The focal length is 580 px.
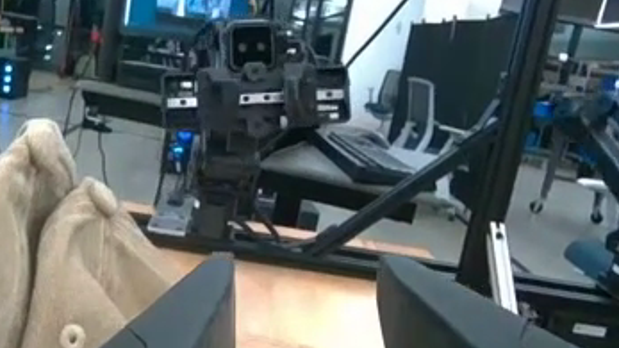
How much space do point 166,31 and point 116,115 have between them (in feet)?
0.773

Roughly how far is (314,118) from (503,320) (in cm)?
48.0

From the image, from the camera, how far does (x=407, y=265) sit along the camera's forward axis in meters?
0.102

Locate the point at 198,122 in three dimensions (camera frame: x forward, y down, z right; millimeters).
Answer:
(557, -51, -109)

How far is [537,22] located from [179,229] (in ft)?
1.713

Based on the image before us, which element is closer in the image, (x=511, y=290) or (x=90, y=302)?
(x=90, y=302)

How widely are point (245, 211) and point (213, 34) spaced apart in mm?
292

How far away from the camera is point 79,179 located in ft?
0.772

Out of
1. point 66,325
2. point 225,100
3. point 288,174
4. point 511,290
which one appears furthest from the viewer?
point 288,174

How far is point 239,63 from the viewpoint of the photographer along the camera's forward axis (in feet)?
1.874

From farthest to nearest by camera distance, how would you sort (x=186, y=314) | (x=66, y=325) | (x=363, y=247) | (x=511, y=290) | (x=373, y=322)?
(x=363, y=247), (x=511, y=290), (x=373, y=322), (x=66, y=325), (x=186, y=314)

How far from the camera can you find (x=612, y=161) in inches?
32.90

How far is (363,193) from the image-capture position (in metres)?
1.070

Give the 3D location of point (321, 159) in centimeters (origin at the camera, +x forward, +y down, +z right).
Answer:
(120.0, -2.9, 2.2)

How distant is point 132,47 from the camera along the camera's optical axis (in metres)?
1.201

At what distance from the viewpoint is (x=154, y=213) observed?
0.805 meters

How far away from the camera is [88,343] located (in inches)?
7.00

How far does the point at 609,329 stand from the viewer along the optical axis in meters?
0.835

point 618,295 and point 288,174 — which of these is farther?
point 288,174

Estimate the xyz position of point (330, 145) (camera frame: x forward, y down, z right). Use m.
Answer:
(1.231, -0.060, 0.041)

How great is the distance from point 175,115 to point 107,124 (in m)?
0.743

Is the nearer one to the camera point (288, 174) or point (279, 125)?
point (279, 125)

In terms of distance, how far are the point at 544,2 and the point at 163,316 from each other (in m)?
0.762
